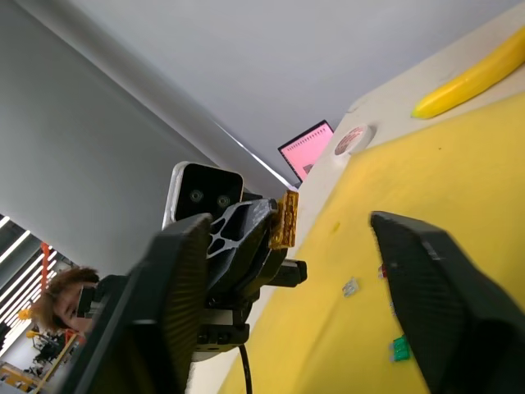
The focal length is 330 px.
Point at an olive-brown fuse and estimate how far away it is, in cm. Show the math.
Position in the image: (286, 220)
Edge pixels: (281, 248), (287, 190)
Size in the image = sqrt((287 - 281)**2 + (248 - 190)**2) = 58 px
True size ~ 2.1 cm
Depth = focal length * true size / size in the image = 330 * 2.1 / 58 = 11.9 cm
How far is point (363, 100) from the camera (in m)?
0.822
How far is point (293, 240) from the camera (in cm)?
11.4
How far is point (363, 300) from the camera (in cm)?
32.3
